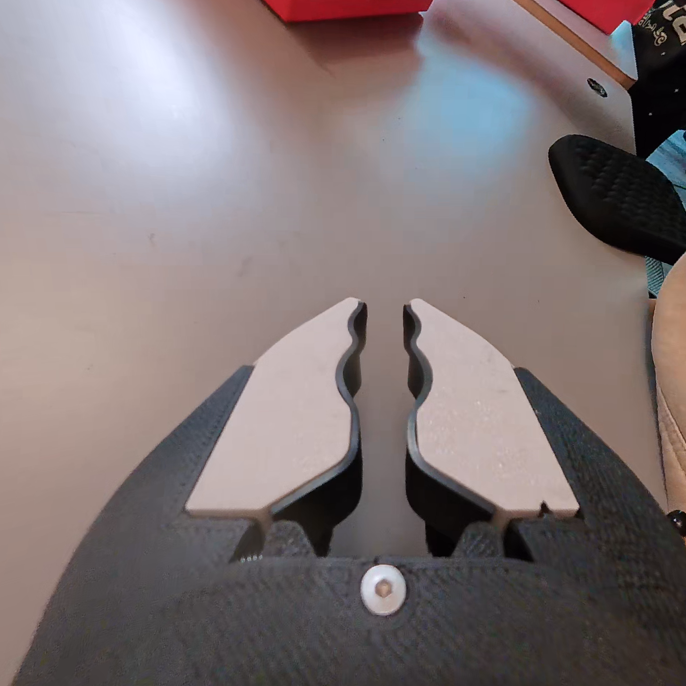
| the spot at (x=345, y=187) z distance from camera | 228 millimeters |
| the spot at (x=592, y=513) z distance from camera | 60 millimeters |
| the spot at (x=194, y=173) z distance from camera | 198 millimeters |
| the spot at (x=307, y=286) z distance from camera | 191 millimeters |
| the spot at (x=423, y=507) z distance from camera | 75 millimeters |
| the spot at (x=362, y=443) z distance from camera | 167 millimeters |
